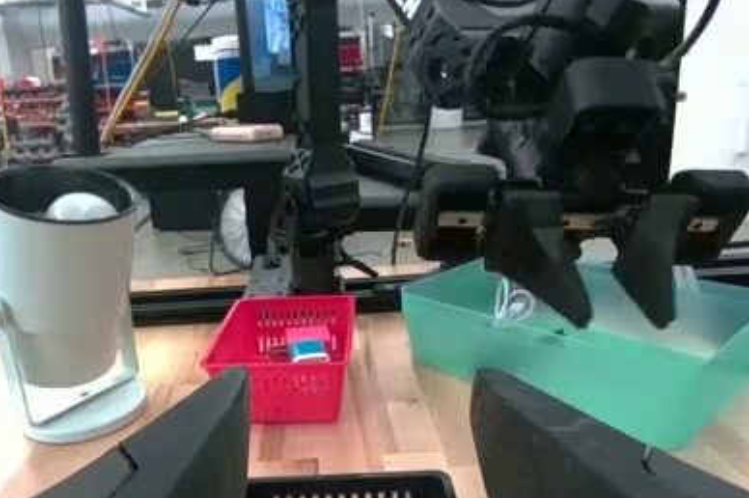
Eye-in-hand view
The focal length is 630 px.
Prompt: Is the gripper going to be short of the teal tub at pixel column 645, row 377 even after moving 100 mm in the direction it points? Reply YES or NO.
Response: YES

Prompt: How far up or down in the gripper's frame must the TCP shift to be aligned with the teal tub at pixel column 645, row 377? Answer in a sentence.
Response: It's 142 mm down.

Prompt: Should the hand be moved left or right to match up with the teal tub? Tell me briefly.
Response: Right, as far as I can tell.

